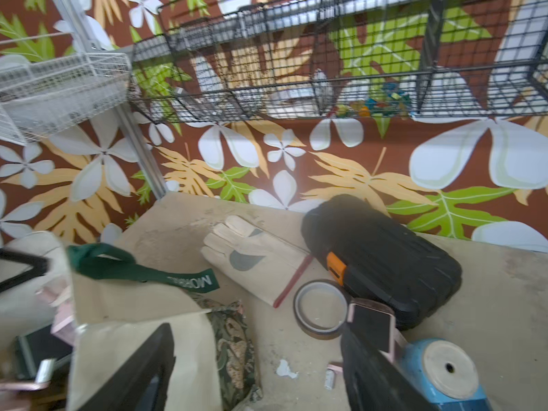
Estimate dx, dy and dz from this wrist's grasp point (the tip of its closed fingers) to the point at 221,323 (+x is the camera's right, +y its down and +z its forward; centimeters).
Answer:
(-6.4, 9.7, 20.8)

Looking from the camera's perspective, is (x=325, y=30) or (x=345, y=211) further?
(x=345, y=211)

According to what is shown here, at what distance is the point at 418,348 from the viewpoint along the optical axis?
0.276 meters

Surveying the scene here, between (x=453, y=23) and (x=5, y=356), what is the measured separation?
0.681m

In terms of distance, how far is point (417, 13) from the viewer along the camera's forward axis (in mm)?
324

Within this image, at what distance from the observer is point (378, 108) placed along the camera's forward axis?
28.1cm

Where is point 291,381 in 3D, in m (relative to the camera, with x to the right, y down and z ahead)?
(0.023, 0.233, 0.331)

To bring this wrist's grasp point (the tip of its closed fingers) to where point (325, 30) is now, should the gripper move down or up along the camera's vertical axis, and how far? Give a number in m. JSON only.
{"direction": "up", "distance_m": 0.307}

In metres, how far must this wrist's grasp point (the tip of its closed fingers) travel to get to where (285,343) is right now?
0.315

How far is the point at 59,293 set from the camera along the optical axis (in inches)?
10.15

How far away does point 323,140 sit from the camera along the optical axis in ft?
1.590

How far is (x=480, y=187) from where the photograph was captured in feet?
1.398

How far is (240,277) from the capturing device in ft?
1.522

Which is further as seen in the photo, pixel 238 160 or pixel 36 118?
pixel 238 160

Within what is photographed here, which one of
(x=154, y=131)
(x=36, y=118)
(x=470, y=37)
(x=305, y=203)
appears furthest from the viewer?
(x=154, y=131)

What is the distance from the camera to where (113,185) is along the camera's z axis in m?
0.656

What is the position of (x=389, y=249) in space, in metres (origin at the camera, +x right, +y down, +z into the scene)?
(0.185, 0.067, 0.391)

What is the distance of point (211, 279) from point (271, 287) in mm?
114

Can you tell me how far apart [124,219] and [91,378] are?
2.121 feet

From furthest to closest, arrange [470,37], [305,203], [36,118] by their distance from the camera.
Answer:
[305,203] > [36,118] > [470,37]

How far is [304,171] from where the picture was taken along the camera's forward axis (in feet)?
1.786

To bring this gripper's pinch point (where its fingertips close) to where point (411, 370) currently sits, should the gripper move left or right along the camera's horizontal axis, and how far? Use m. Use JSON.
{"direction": "right", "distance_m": 0.164}

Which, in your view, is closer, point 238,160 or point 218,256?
point 218,256

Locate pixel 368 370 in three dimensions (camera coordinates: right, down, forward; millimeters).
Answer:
(29, 48, 75)

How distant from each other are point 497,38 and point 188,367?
1.705 ft

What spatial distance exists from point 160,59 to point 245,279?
48.4 cm

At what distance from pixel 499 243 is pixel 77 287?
65.9 centimetres
